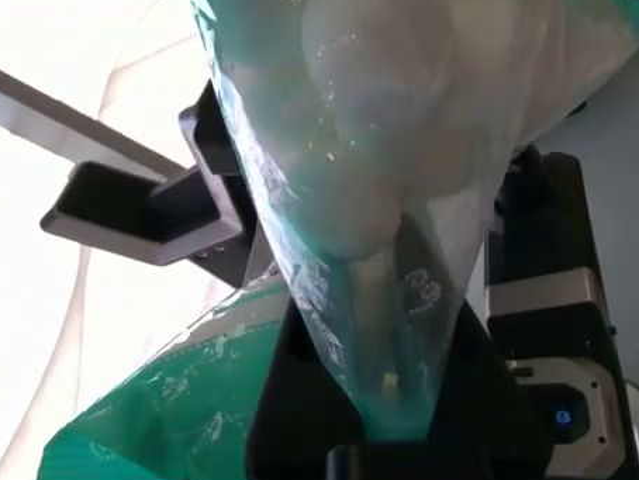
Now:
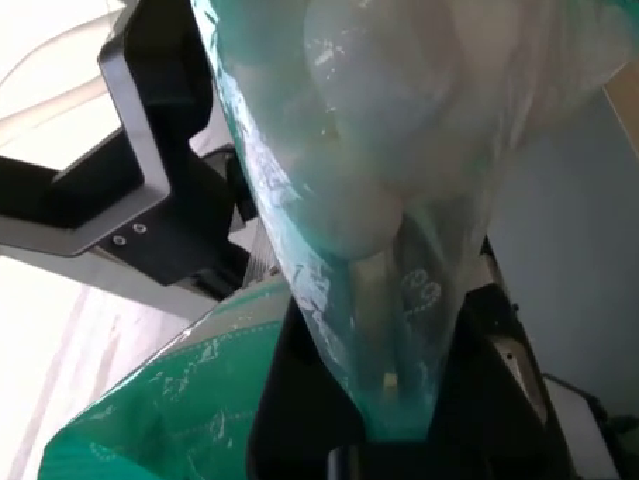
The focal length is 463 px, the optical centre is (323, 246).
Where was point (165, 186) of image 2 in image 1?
[238, 220]
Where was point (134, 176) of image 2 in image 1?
[212, 207]
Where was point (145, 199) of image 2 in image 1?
[220, 230]
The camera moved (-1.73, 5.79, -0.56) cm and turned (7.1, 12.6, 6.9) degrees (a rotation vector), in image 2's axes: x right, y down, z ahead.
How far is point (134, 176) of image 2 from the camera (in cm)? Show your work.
Match in image 1: (212, 207)
Lens distortion: small
Corrected for the turn = (212, 207) rotated by (-7.1, -12.6, -6.9) degrees = (96, 285)
Parallax in y = 285 - 176 = 109 px
Pixels from centre = 285 - 246 = 39 px
Depth = (focal length * move down - pixels from centre * move ahead) / parallax = (463 * 5.79 - 39 * (-0.56)) / 109 = (2680.77 - (-21.84)) / 109 = 2702.61 / 109 = 24.8 cm
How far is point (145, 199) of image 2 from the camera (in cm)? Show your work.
Match in image 1: (220, 230)
Lens distortion: small
Corrected for the turn = (220, 230) rotated by (-7.1, -12.6, -6.9) degrees = (107, 309)
Parallax in y = 309 - 199 = 110 px
Pixels from centre = 309 - 246 = 63 px
Depth = (focal length * move down - pixels from centre * move ahead) / parallax = (463 * 5.79 - 63 * (-0.56)) / 110 = (2680.77 - (-35.28)) / 110 = 2716.05 / 110 = 24.7 cm
